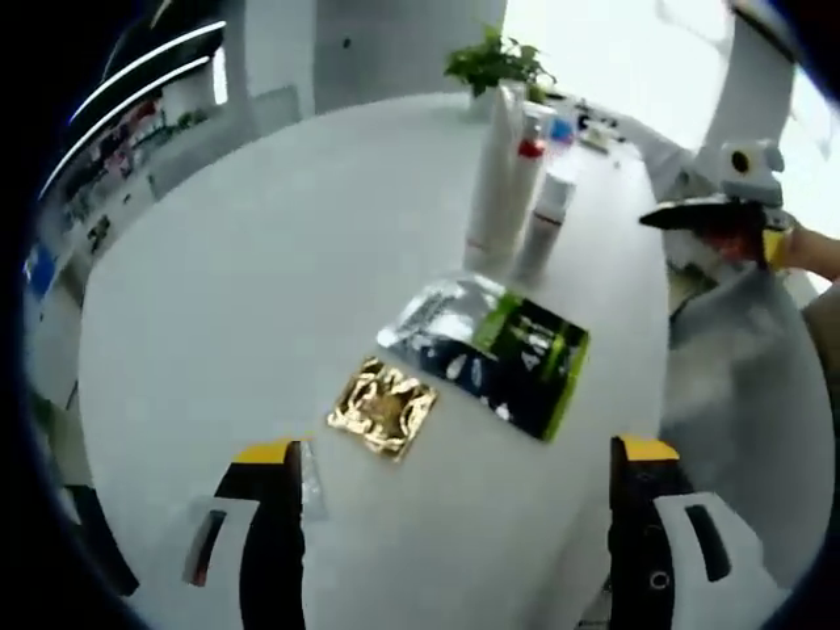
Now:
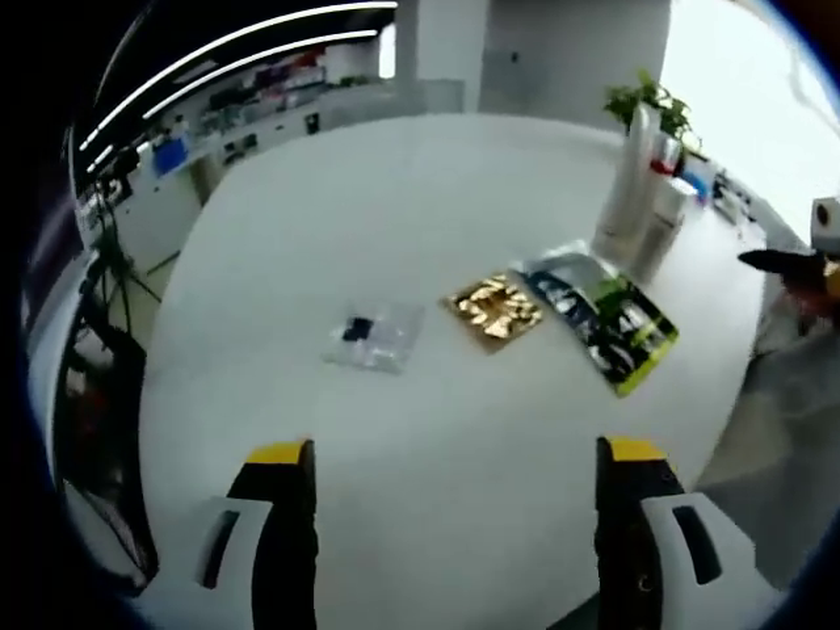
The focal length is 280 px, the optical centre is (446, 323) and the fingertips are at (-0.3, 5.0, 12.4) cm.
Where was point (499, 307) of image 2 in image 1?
[384, 404]
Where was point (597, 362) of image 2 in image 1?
[511, 420]
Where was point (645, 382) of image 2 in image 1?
[568, 413]
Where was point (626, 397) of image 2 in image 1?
[553, 439]
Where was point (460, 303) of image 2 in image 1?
[344, 415]
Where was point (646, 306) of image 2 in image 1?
[545, 319]
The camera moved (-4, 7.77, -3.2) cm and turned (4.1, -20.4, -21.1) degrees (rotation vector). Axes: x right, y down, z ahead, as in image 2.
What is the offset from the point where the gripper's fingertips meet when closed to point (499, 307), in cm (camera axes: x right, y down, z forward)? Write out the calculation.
Match in image 1: (384, 404)
Lens distortion: small
Corrected for the turn = (384, 404) rotated by (-4.1, 20.4, 21.1) degrees = (454, 413)
Disparity in y = 413 - 307 = 106 px
Pixels from centre = 413 - 323 = 90 px
Depth = (focal length * move down - pixels from centre * move ahead) / disparity = (280 * 7.77 - 90 * (-3.2)) / 106 = (2175.6 - (-288)) / 106 = 2463.6 / 106 = 23.2 cm
Right of the camera = (x - centre x) * depth / focal length = (499 - 446) * 23.2 / 280 = 4.4 cm
Down from the camera = (y - centre y) * depth / focal length = (307 - 323) * 23.2 / 280 = -1.3 cm
Offset = (right, down, depth) - fingertips = (4.4, -1.3, 23.2) - (-0.3, 5.0, 12.4) = (4.7, -6.3, 10.8) cm
Would the fingertips close on that exact spot? no
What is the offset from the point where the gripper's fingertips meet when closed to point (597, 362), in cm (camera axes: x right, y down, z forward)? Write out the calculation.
Match in image 1: (511, 420)
Lens distortion: large, but it has little effect on this depth
Corrected for the turn = (511, 420) rotated by (-4.1, 20.4, 21.1) degrees = (579, 498)
Disparity in y = 498 - 362 = 136 px
Pixels from centre = 498 - 323 = 175 px
Depth = (focal length * move down - pixels from centre * move ahead) / disparity = (280 * 7.77 - 175 * (-3.2)) / 136 = (2175.6 - (-560)) / 136 = 2735.6 / 136 = 20.1 cm
Right of the camera ≈ 12.2 cm
Down from the camera ≈ 3.2 cm
Offset = (right, down, depth) - fingertips = (12.2, 3.2, 20.1) - (-0.3, 5.0, 12.4) = (12.5, -1.8, 7.7) cm
Would the fingertips close on that exact spot? no
